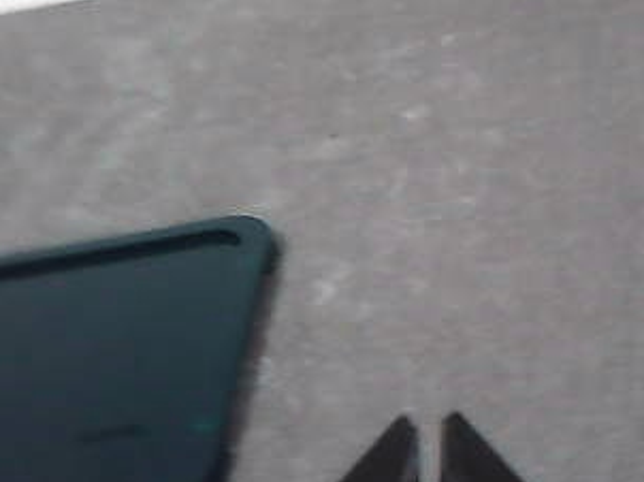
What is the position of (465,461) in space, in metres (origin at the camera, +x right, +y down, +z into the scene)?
(0.016, 0.024, 0.106)

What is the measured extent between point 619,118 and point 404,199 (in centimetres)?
10.4

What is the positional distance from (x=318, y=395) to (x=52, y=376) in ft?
0.334

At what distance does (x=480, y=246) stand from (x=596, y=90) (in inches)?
4.98

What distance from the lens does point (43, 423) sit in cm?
33.5

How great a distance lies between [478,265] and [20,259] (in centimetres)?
20.0

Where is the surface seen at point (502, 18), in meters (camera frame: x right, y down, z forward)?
(0.103, -0.128, 0.539)

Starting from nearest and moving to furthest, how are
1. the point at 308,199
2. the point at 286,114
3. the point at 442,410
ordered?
the point at 442,410, the point at 308,199, the point at 286,114

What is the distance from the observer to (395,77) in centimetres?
50.6

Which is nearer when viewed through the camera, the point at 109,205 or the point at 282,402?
the point at 282,402

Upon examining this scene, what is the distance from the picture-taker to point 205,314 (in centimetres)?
36.3

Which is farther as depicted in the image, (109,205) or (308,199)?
(109,205)

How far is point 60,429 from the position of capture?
33.0 cm

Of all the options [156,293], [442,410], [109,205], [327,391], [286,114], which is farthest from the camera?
[286,114]

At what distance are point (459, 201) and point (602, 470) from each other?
15.5cm

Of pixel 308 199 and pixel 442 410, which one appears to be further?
pixel 308 199

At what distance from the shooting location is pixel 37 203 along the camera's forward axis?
0.482 meters

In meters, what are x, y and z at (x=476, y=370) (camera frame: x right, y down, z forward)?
(0.050, 0.042, 0.307)

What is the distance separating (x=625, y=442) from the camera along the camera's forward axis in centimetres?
26.6

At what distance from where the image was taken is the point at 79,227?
45.1 cm

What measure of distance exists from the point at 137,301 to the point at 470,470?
292mm

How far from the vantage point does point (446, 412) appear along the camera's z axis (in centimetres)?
29.5

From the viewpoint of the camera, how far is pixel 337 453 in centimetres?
29.2
